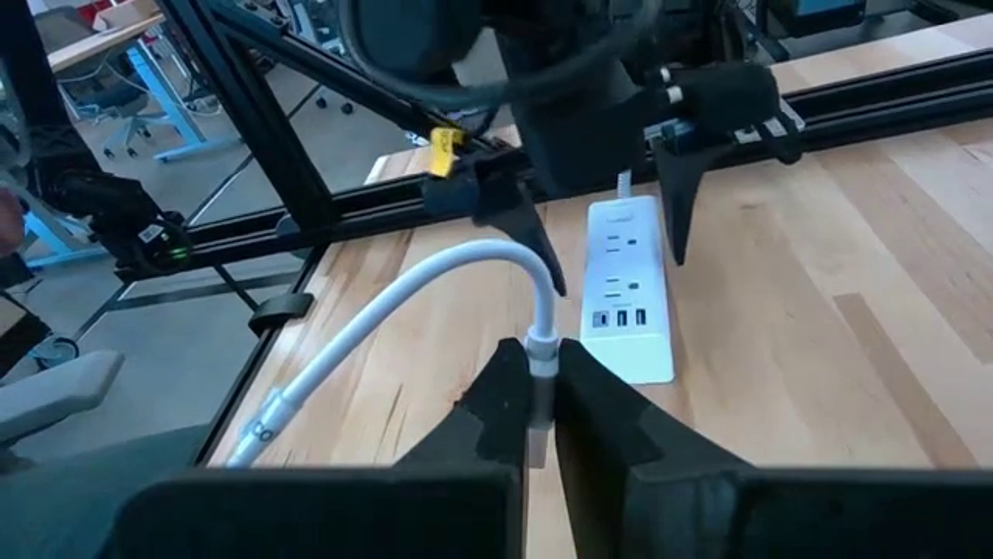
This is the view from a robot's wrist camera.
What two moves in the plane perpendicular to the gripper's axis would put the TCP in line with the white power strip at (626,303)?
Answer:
You'd move 0.063 m to the right and 0.058 m down.
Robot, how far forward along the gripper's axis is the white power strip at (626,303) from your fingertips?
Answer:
0.163 m from the fingertips.
